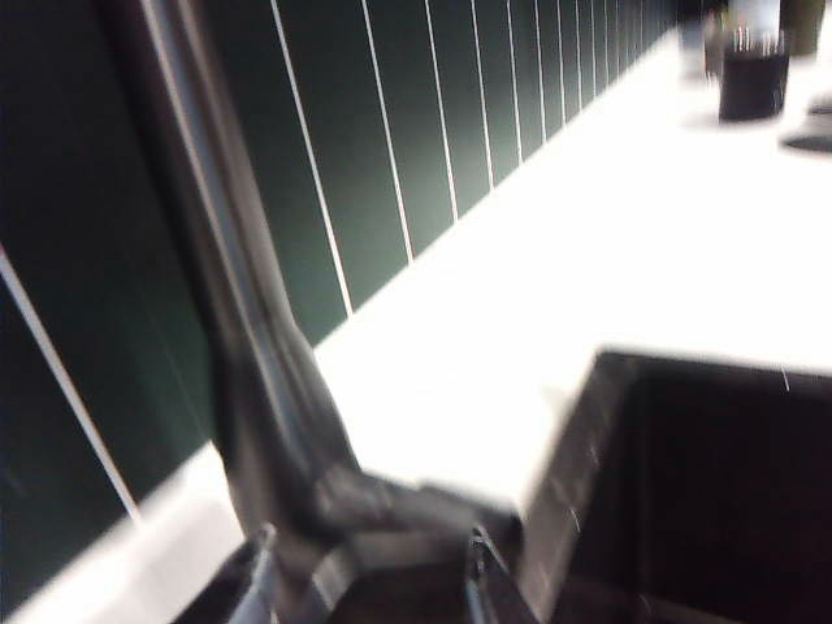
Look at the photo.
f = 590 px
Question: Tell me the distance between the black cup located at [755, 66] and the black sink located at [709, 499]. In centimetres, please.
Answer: 60.3

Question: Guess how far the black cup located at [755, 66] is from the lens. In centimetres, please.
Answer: 73.8

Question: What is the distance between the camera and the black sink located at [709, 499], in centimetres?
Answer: 37.8

